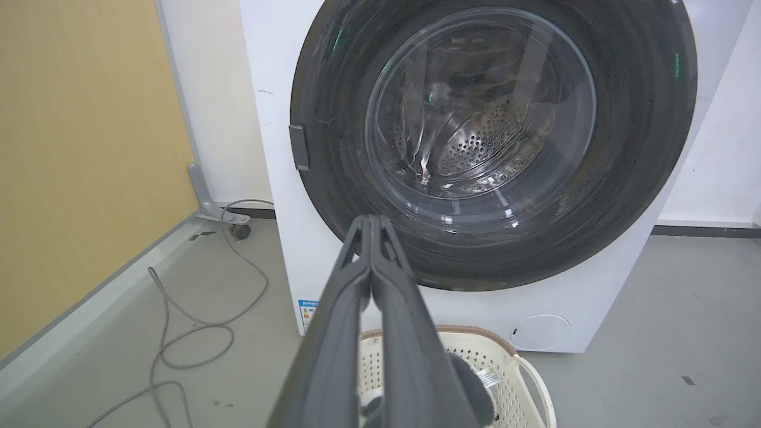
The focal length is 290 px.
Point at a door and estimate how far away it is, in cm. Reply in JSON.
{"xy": [642, 149], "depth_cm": 34.2}
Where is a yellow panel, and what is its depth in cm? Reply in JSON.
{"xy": [77, 149], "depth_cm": 64.5}
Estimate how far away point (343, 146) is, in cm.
40.8
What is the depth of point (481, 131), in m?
0.44
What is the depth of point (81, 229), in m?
0.67
